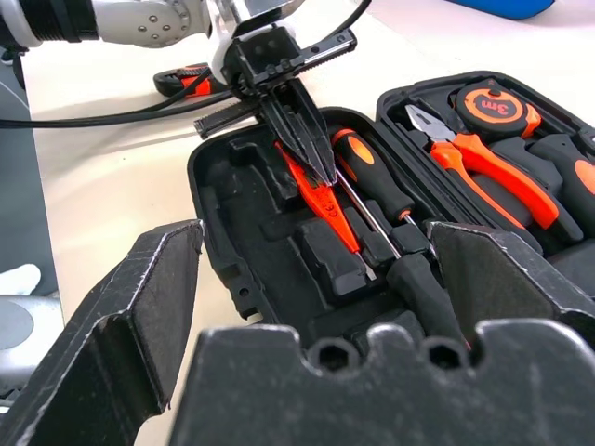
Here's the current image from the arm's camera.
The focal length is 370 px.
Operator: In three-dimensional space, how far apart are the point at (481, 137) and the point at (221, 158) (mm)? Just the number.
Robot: 195
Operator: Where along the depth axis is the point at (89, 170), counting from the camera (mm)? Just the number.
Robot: 276
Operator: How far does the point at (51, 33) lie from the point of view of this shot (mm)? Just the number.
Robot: 249
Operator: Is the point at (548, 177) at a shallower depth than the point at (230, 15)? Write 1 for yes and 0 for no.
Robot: 0
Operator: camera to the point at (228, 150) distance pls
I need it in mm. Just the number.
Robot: 262
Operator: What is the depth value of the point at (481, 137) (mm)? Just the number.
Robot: 280
